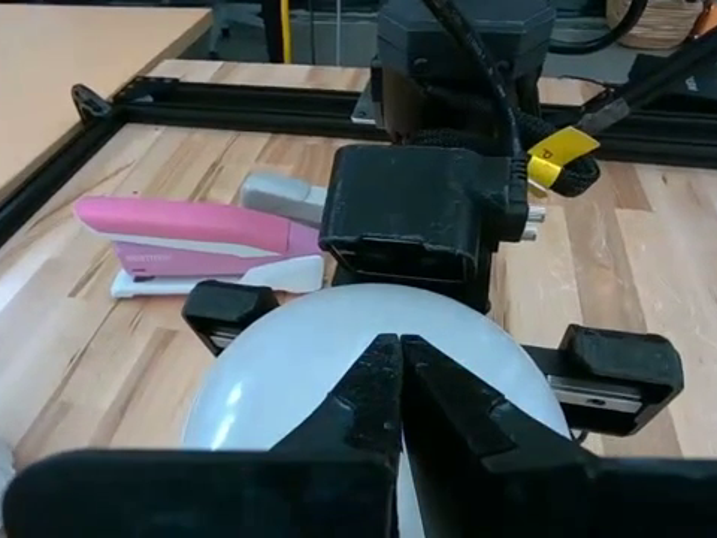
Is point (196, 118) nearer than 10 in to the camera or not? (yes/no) no
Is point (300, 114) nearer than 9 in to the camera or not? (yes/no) no
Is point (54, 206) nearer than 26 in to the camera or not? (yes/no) yes
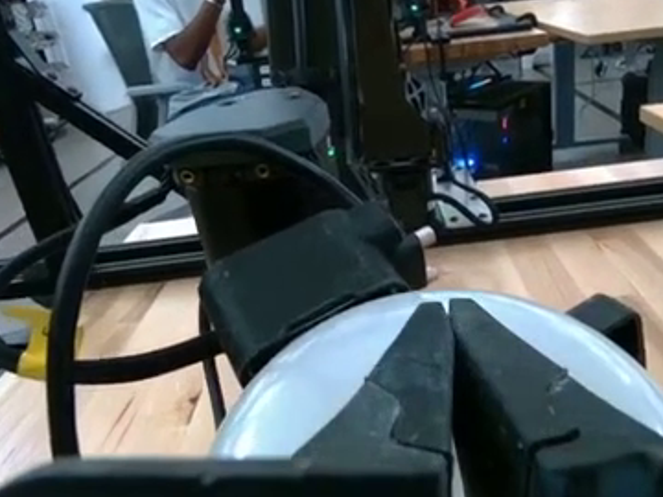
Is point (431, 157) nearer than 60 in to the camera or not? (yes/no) yes
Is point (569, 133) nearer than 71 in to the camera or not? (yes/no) no
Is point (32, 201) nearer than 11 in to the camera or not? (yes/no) no
